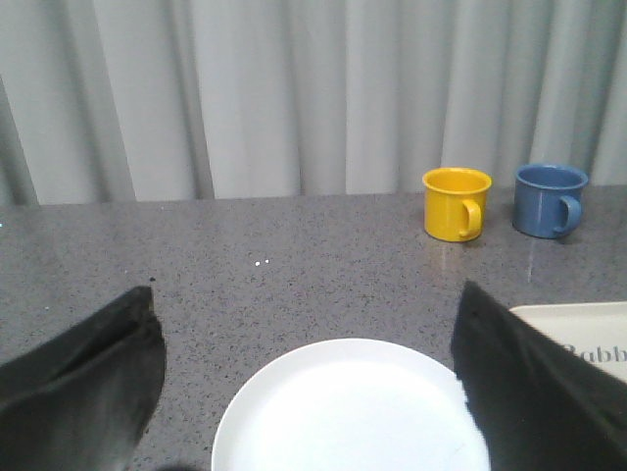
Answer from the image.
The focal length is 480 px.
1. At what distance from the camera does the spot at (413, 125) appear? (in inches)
26.7
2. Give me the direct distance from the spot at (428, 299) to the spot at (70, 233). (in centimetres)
47.4
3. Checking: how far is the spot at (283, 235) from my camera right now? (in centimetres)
60.6
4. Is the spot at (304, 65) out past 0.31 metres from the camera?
Yes.
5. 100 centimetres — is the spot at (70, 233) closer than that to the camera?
Yes.
